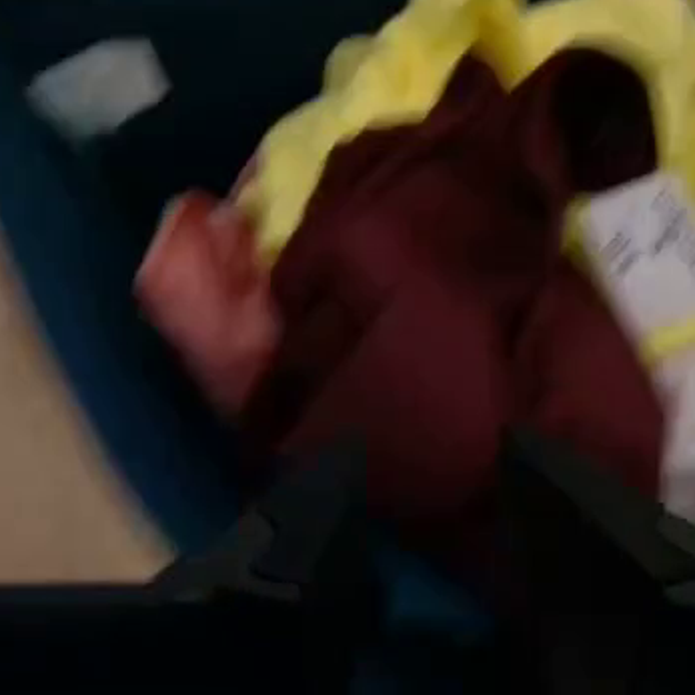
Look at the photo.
Question: To grab the white tag at (107, 83), should the operator jog the gripper to the right or left, as seen in the camera image?
Answer: Left

Question: If this photo were printed mirror-reversed across a two-page spread, which page would the white tag at (107, 83) be on, right or left?
Answer: Right

